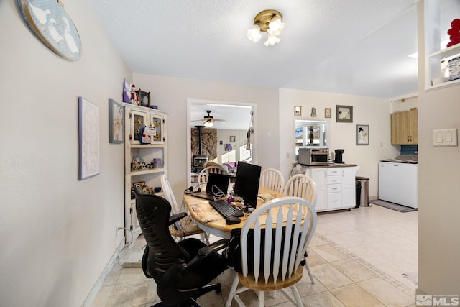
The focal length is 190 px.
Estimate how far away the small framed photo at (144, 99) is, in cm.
277.5
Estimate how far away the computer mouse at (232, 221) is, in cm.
128.2
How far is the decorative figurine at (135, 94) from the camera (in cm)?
259.0
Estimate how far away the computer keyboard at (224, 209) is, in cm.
153.8
